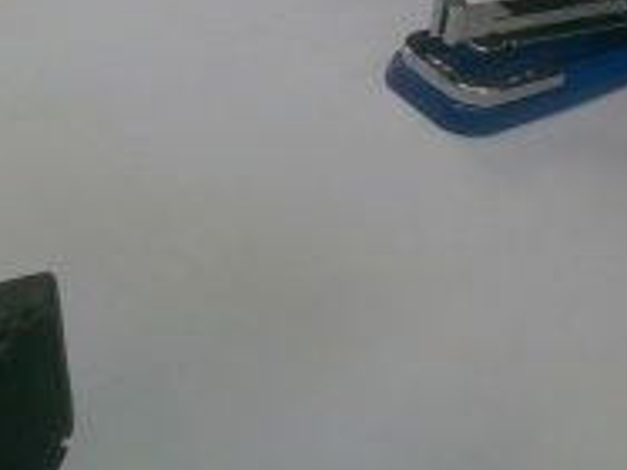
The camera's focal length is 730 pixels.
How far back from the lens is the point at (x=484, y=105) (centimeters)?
Approximately 26.6 centimeters
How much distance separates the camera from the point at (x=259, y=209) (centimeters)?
Approximately 23.2 centimeters
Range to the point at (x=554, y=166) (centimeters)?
Approximately 25.8 centimeters
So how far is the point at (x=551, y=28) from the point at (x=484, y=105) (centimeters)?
Approximately 4.9 centimeters
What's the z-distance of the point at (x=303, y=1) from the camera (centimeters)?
Approximately 35.1 centimeters
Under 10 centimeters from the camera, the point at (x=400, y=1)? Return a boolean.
False
